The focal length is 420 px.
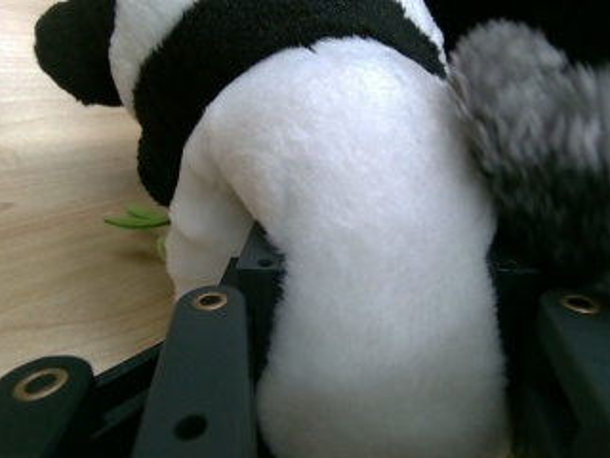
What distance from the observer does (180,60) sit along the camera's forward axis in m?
0.103

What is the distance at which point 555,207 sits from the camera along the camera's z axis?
7.6 cm

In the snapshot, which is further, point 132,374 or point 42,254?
point 42,254

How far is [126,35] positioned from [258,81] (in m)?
0.045

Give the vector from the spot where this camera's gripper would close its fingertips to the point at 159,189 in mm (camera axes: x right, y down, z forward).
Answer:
(-66, -16, 37)

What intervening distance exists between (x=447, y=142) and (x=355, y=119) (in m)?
0.019

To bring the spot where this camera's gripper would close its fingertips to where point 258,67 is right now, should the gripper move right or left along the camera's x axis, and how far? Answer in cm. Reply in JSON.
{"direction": "left", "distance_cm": 2.6}

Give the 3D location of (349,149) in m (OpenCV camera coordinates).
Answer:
(0.009, -0.015, 0.079)

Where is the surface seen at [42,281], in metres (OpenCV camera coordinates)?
(-0.112, 0.022, 0.182)

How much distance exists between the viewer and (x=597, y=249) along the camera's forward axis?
7.7 centimetres

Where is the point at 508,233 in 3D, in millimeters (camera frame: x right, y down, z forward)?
(42, 1, 83)

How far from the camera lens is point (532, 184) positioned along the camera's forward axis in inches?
3.19

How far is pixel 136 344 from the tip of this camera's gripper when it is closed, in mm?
122

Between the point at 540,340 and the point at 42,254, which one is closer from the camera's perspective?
the point at 540,340

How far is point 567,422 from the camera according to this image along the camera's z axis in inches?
2.49

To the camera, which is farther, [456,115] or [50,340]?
[50,340]

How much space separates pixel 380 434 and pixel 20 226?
0.190m

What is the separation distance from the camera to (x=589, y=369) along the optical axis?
0.053 m

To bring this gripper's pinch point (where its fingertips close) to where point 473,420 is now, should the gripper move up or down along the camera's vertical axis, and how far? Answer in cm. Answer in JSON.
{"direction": "down", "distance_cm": 3.3}

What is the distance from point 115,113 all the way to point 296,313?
0.232 meters

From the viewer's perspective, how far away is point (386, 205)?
76 mm

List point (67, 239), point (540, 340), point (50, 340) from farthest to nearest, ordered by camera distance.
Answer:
point (67, 239) → point (50, 340) → point (540, 340)

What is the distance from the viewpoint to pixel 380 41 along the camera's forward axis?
96mm

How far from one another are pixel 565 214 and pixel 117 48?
11.4 centimetres

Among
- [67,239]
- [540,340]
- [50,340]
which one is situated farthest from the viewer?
[67,239]

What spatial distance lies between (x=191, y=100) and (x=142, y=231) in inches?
5.02

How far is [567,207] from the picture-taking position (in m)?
0.080
